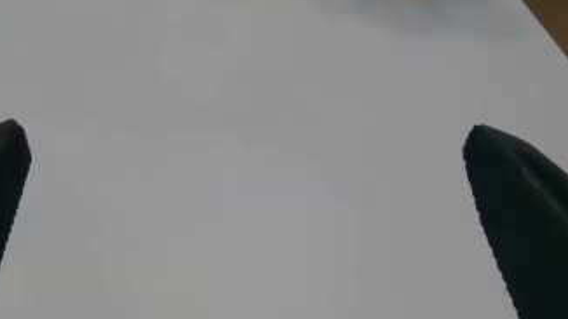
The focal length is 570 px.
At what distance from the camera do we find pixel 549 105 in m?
0.426

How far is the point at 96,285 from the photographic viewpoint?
247mm

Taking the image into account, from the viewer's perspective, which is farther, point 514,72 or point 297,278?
point 514,72

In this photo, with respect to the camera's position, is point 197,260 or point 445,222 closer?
point 197,260

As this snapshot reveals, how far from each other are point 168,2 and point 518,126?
270mm

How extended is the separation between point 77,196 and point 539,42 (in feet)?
1.292

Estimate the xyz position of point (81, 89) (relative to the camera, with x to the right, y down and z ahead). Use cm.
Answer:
(-12.9, -4.4, 34.6)

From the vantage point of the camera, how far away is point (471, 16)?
50.9cm

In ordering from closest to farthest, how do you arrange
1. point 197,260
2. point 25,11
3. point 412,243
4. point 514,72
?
point 197,260, point 412,243, point 25,11, point 514,72

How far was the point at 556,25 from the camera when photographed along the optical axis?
2.231m

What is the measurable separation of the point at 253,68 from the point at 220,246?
6.25 inches

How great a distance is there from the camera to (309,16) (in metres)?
0.462

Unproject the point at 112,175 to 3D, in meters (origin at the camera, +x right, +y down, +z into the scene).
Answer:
(-0.093, 0.008, 0.298)

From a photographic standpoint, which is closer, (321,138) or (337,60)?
(321,138)

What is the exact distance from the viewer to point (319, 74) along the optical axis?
0.406m

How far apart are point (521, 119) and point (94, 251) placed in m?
0.298

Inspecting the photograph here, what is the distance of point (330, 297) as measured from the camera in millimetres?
269

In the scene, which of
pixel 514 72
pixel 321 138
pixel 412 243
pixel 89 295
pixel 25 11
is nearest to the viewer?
pixel 89 295

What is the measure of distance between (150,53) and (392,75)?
17.3 cm

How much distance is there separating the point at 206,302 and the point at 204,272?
1.6cm

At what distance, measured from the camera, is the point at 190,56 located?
39.3 centimetres

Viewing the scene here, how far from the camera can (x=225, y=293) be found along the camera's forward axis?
0.258 metres

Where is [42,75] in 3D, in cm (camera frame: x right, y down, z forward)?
(-15.6, -5.4, 34.9)
